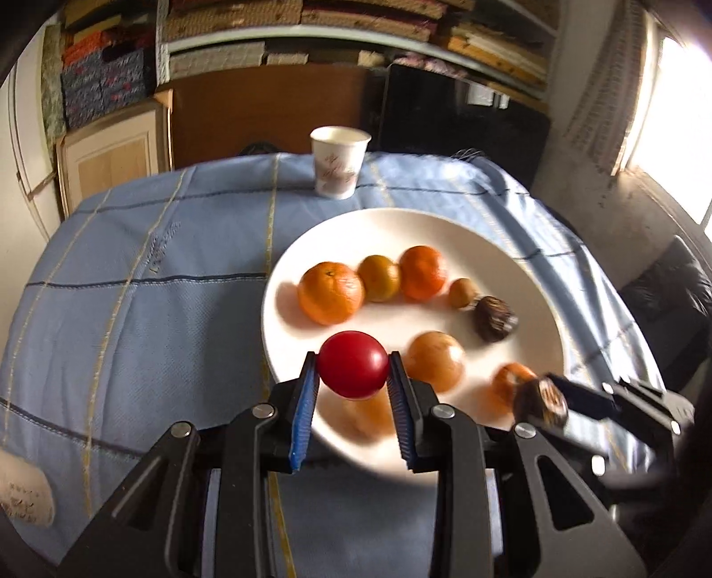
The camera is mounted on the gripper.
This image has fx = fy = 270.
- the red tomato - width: 3 centimetres
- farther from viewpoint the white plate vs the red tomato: the white plate
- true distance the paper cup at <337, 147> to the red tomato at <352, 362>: 27 centimetres
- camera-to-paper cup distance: 29 centimetres
